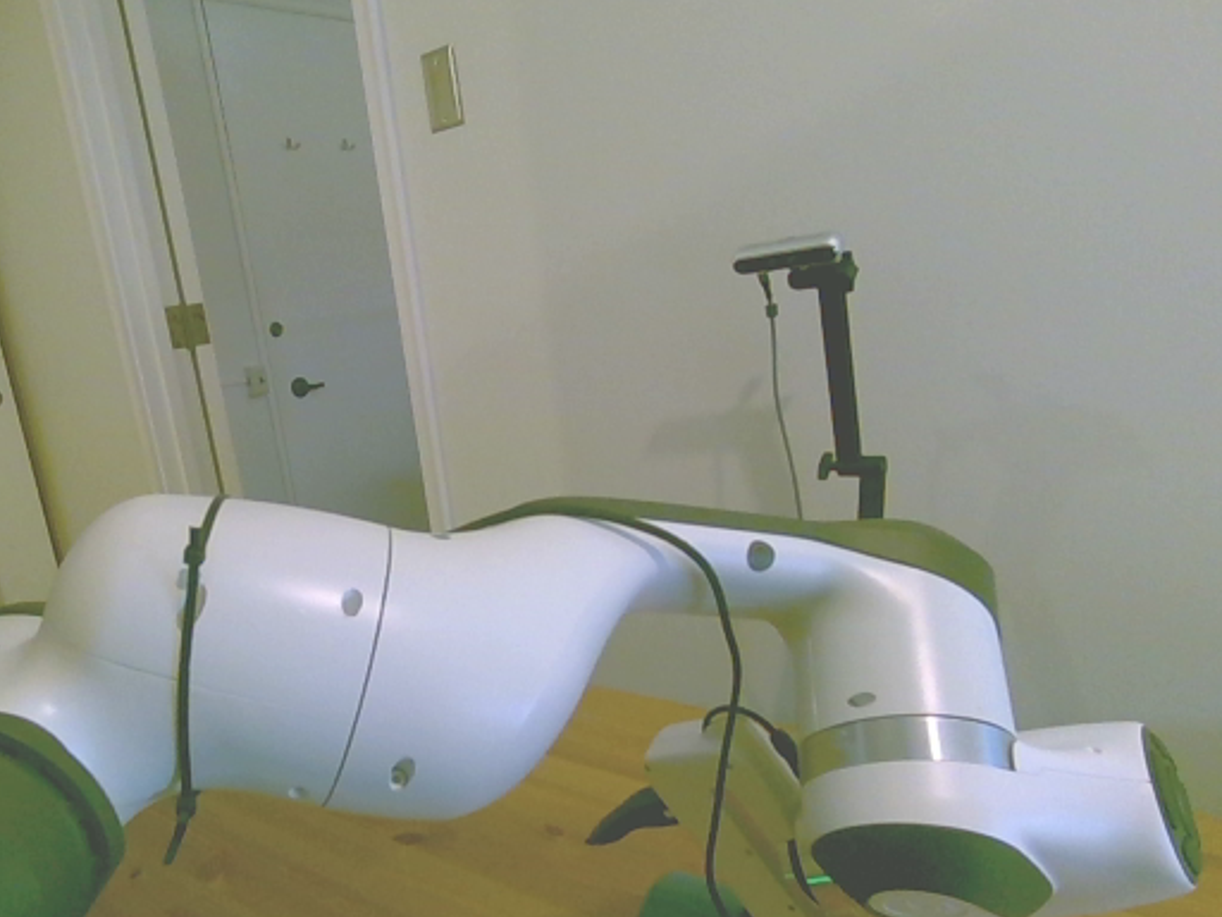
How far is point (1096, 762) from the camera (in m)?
0.404
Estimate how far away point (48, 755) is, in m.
0.286
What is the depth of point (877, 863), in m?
0.389
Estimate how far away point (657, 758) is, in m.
0.565
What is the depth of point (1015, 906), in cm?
39.3
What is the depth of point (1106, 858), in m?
0.397
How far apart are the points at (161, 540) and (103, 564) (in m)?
0.019
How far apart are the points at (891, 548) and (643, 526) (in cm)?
12.5
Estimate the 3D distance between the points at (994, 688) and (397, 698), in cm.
26.8
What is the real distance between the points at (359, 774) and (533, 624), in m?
0.081
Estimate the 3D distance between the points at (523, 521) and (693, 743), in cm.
23.0
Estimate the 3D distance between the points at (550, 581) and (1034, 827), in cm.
22.5
